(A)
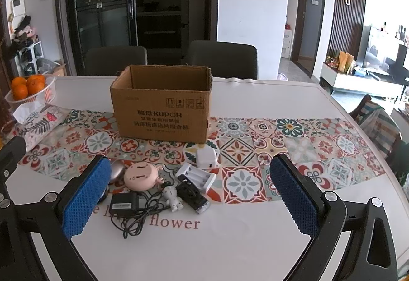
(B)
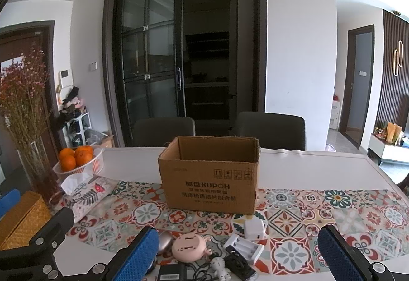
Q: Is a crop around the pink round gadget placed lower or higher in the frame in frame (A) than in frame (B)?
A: Higher
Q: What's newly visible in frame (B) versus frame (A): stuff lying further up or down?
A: Up
